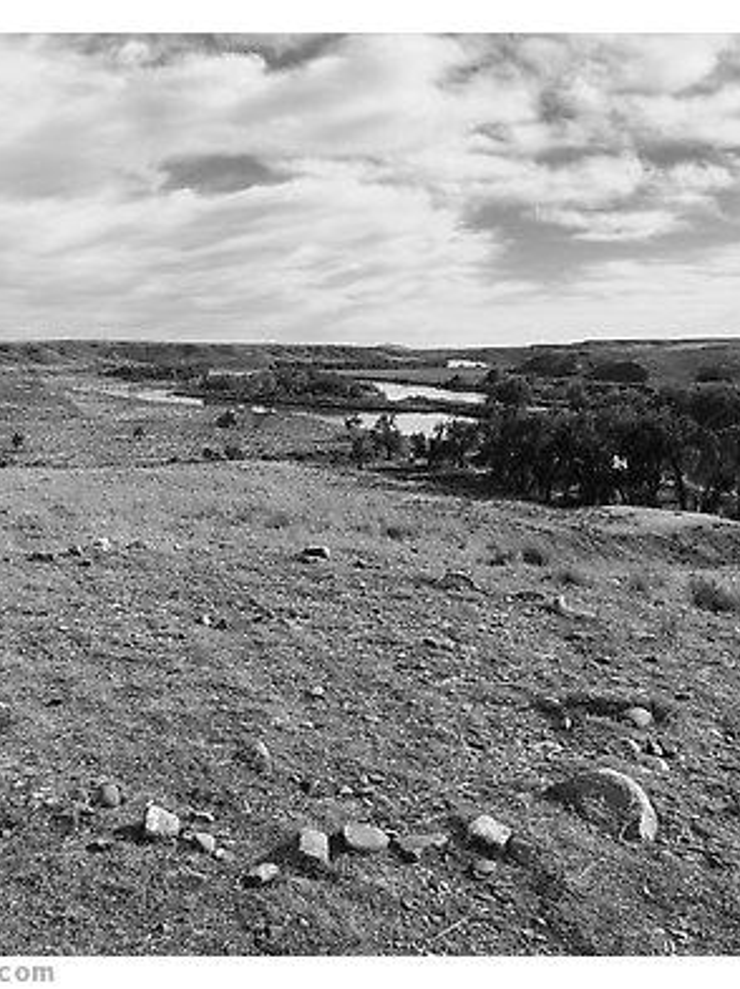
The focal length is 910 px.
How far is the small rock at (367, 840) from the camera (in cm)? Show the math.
Edges: (339, 835), (390, 842)
True size ≈ 26.4 cm
Apparent size = √((390 - 339)² + (842 - 835)²) = 51 px
Distance from the camera = focal length × true size / apparent size = 910 × 26.4 / 51 = 471.1 cm
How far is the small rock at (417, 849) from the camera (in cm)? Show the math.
Edges: (394, 844), (449, 840)
True size ≈ 28.6 cm
Apparent size = √((449 - 394)² + (844 - 840)²) = 55 px
Distance from the camera = focal length × true size / apparent size = 910 × 28.6 / 55 = 473.2 cm
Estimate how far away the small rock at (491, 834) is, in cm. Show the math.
Edges: (467, 821), (508, 845)
True size ≈ 24.9 cm
Apparent size = √((508 - 467)² + (845 - 821)²) = 48 px
Distance from the camera = focal length × true size / apparent size = 910 × 24.9 / 48 = 472.1 cm
